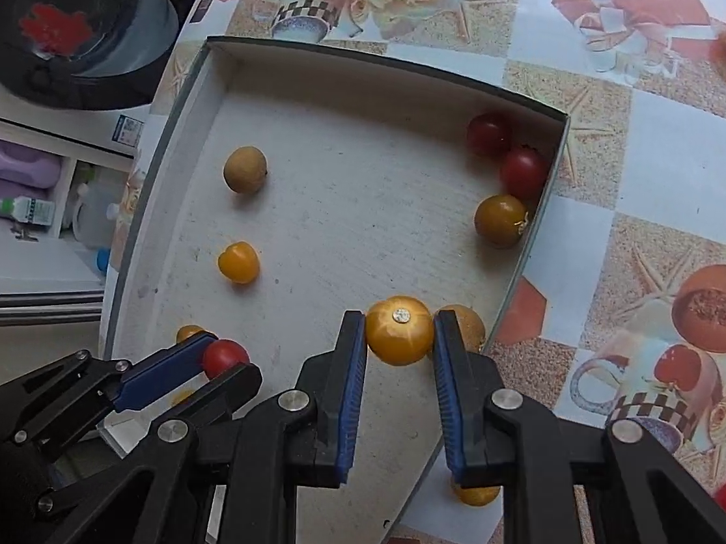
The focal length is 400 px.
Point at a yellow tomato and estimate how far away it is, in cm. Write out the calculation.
Location: (399, 330)
Endpoints: (399, 295), (399, 366)
Size in pixels = 366 - 295 = 71 px
Physical size ≈ 2.2 cm
Distance from the camera = focal length × physical size / size in pixels = 400 × 2.2 / 71 = 12.4 cm
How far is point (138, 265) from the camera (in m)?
0.219
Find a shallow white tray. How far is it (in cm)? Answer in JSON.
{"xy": [342, 55], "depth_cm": 18.1}
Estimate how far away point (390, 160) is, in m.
0.195
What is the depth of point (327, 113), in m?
0.210
